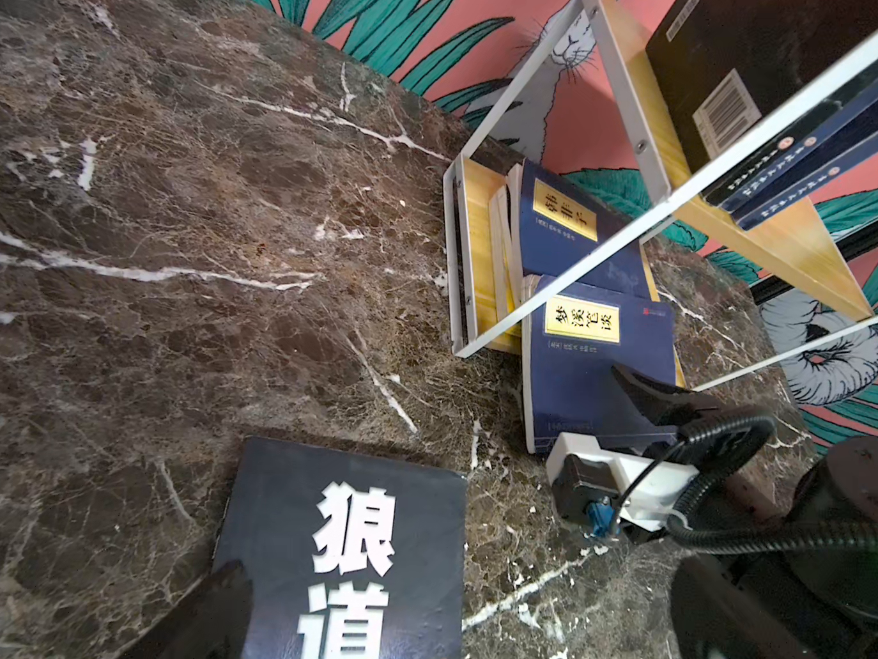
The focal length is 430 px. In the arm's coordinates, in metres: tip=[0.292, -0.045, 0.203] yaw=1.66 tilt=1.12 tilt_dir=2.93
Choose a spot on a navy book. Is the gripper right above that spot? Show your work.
Navy book: at (561, 218)
Going straight down, the gripper lands at: (273, 613)
Error right in the picture ≈ 0.179 m
Error up in the picture ≈ 0.295 m
Picture right, in the arm's axes = (cos(yaw), sin(yaw)) = (cos(1.66), sin(1.66)) = (-0.089, 0.996)
Picture up, in the arm's axes = (-sin(yaw), cos(yaw)) = (-0.996, -0.089)
Move = error right * picture right + error up * picture up = 0.179 * (-0.089, 0.996) + 0.295 * (-0.996, -0.089) = (-0.310, 0.152) m
New position = tip + move = (0.292, -0.045) + (-0.310, 0.152) = (-0.018, 0.107) m
Length of the move = sqrt((-0.310)^2 + 0.152^2) = 0.345 m
Lined up (within 0.02 m)? 0.345 >= 0.02, so no
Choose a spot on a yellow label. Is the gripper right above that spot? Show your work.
Yellow label: at (583, 320)
Going straight down, the gripper lands at: (273, 613)
Error right in the picture ≈ 0.197 m
Error up in the picture ≈ 0.200 m
Picture right, in the arm's axes = (cos(yaw), sin(yaw)) = (cos(1.66), sin(1.66)) = (-0.089, 0.996)
Picture up, in the arm's axes = (-sin(yaw), cos(yaw)) = (-0.996, -0.089)
Move = error right * picture right + error up * picture up = 0.197 * (-0.089, 0.996) + 0.200 * (-0.996, -0.089) = (-0.217, 0.178) m
New position = tip + move = (0.292, -0.045) + (-0.217, 0.178) = (0.075, 0.133) m
Length of the move = sqrt((-0.217)^2 + 0.178^2) = 0.281 m
Lined up (within 0.02 m)? 0.281 >= 0.02, so no
